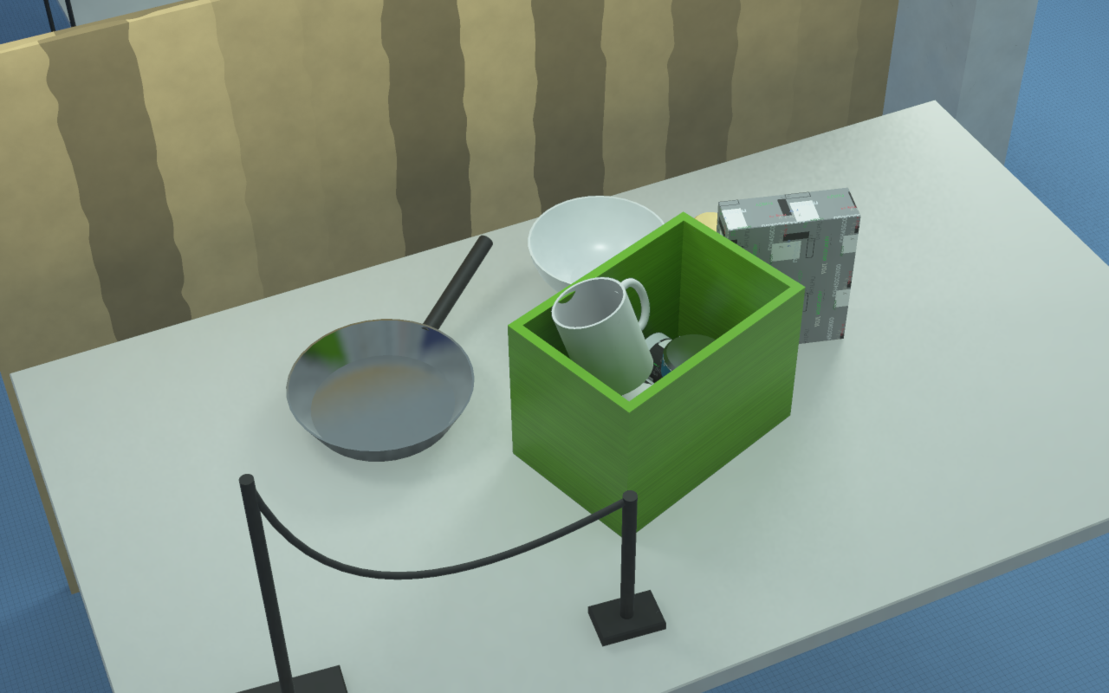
Q1. What is the distance between the pan at x=386, y=380 and pixel x=528, y=304, measured point to point?
A: 0.8 ft
B: 0.5 ft
A1. A

Q2. Please estimate how far pixel x=691, y=218 lies from the mug at x=608, y=339.
A: 0.5 ft
B: 0.3 ft
C: 0.8 ft
A2. C

Q3. Estimate the camera's range to the pan at x=386, y=380.
A: 7.6 ft
B: 15.7 ft
A3. A

Q4. Report the depth value at the mug at x=608, y=339.
A: 3.2 ft
B: 4.6 ft
C: 6.7 ft
A4. C

Q5. I'd like the distance from the camera to pixel x=528, y=304.
A: 7.9 ft
B: 3.9 ft
A5. A

Q6. I'm wondering how far pixel x=656, y=325 is from pixel x=761, y=339.
A: 0.2 ft
B: 0.4 ft
C: 0.7 ft
D: 1.3 ft
A6. C

